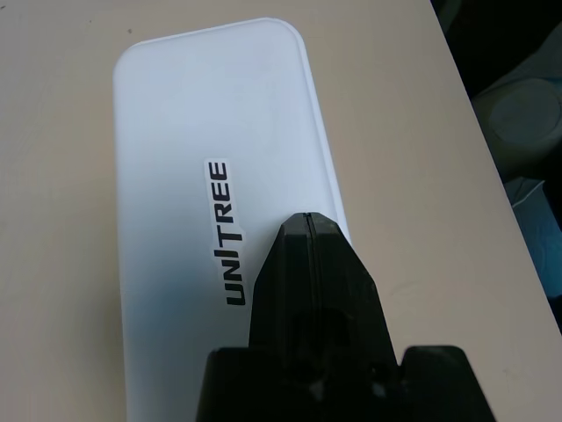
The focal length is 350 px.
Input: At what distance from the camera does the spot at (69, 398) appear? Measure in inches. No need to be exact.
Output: 5 inches.
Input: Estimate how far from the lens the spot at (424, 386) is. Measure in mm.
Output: 57 millimetres.
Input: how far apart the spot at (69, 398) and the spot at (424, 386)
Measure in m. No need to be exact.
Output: 0.13 metres.
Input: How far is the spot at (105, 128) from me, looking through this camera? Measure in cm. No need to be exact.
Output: 16 centimetres.
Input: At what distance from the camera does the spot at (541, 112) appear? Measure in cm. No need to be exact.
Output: 31 centimetres.
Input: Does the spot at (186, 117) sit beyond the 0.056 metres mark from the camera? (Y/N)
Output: Y.
